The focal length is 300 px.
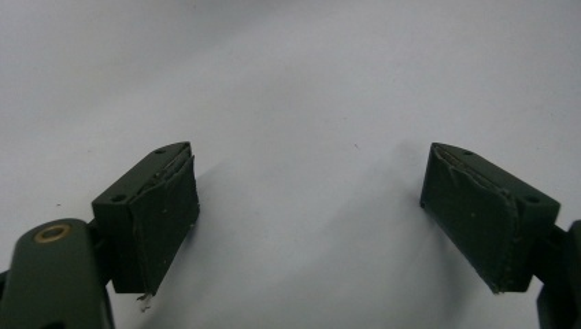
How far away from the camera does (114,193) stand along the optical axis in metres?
0.062

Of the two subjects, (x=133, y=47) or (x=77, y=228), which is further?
(x=133, y=47)

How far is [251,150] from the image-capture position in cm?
11.2

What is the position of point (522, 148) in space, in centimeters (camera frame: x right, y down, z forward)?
(9.0, -0.6, 11.5)

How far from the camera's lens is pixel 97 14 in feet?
0.467

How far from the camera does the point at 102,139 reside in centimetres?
11.3

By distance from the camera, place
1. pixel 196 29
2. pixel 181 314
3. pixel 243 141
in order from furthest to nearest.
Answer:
pixel 196 29
pixel 243 141
pixel 181 314

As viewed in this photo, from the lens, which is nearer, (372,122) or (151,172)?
(151,172)

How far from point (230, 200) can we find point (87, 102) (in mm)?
75

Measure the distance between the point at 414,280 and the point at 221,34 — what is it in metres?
0.128

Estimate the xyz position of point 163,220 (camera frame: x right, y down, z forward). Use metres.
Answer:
(-0.030, 0.013, 0.071)

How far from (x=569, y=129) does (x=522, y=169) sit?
3.1cm

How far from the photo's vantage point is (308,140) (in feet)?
0.376

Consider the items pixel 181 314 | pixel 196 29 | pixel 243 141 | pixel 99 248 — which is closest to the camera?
pixel 99 248

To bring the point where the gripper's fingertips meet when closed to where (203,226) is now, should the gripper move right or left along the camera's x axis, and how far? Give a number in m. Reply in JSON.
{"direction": "left", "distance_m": 0.034}

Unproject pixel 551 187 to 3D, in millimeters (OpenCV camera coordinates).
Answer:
(96, 8, 108)

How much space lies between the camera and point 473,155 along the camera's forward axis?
0.079m

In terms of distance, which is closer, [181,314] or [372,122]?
[181,314]

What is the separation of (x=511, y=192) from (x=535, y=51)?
0.117m

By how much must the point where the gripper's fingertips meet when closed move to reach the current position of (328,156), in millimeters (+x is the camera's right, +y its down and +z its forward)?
(9, 2, 4)

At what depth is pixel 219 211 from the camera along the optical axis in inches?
4.00

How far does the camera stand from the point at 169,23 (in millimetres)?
140

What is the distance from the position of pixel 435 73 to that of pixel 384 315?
4.01 inches

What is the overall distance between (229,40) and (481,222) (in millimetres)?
122

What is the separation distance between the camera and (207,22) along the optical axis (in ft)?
0.464

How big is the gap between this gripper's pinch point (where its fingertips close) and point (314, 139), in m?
0.010

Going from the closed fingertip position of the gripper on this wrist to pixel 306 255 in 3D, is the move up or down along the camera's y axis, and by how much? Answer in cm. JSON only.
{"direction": "down", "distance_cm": 3.4}
